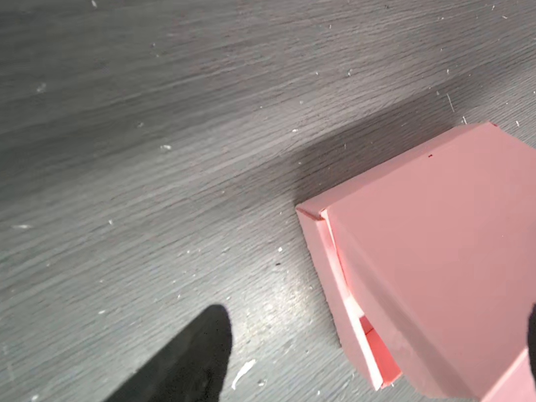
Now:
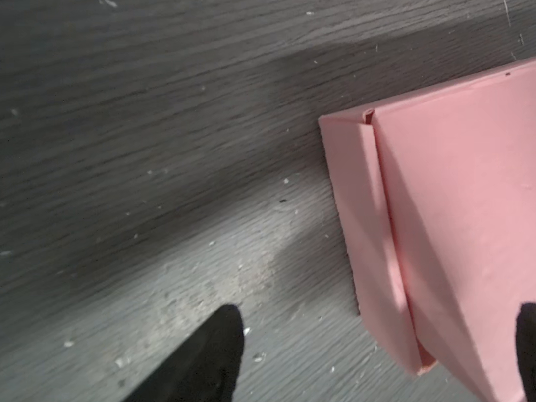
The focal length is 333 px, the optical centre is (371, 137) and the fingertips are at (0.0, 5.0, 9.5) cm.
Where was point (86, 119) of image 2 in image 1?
[151, 221]
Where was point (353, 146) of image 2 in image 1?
[315, 232]
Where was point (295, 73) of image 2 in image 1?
[285, 172]
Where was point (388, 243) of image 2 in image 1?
[348, 294]
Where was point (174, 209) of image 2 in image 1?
[204, 276]
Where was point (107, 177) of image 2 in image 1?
[162, 258]
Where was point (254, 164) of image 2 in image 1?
[258, 239]
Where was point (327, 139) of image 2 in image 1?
[302, 222]
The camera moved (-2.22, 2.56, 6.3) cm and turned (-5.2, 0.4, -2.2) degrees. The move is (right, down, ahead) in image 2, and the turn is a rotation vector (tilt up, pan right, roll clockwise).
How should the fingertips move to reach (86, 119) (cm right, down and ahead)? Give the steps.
In image 1: (151, 221)
Lens distortion: small
Corrected for the turn = (151, 221) rotated by (5.2, -0.4, 2.2) degrees = (149, 181)
Parallax in x = 149 - 86 = 63 px
Pixels from centre = 149 - 371 = -222 px
Depth = (focal length · move right - pixels from centre · move ahead) / parallax = (333 · (-2.22) - (-222) · 6.3) / 63 = (-739.26 - (-1398.6)) / 63 = 659.34 / 63 = 10.5 cm
Right of the camera = (x - centre x) · depth / focal length = (86 - 371) · 10.5 / 333 = -9.0 cm
Down from the camera = (y - centre y) · depth / focal length = (119 - 137) · 10.5 / 333 = -0.6 cm
Offset = (right, down, depth) - fingertips = (-9.0, -0.6, 10.5) - (0.0, 5.0, 9.5) = (-9.0, -5.6, 1.0) cm
Would the fingertips close on that exact spot? no
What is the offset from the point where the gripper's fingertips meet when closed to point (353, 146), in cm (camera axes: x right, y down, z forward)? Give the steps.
In image 1: (315, 232)
Lens distortion: small, but non-square pixels can throw off triangulation
Estimated depth ≈ 12.0 cm
Right of the camera = (x - centre x) · depth / focal length = (353 - 371) · 12.0 / 333 = -0.6 cm
Down from the camera = (y - centre y) · depth / focal length = (146 - 137) · 12.0 / 333 = 0.3 cm
Offset = (right, down, depth) - fingertips = (-0.6, 0.3, 12.0) - (0.0, 5.0, 9.5) = (-0.6, -4.7, 2.5) cm
Would the fingertips close on that exact spot? no
